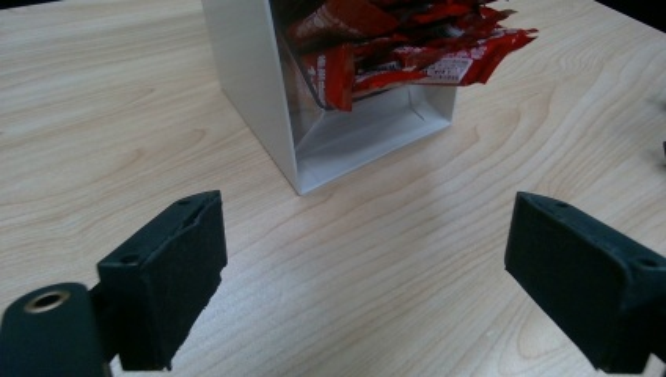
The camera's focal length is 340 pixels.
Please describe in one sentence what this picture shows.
A white open-fronted box containing red packets stands on a light wooden surface, with the two dark jaws of a gripper visible in the foreground.
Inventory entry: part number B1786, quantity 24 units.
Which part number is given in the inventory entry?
B1786
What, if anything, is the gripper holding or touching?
Nothing; the gripper is empty.
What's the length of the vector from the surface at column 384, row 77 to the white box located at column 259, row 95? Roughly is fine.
My estimate is 87 mm.
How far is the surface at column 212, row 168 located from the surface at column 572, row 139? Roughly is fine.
Around 275 mm, point to point.
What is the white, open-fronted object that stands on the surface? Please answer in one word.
Box
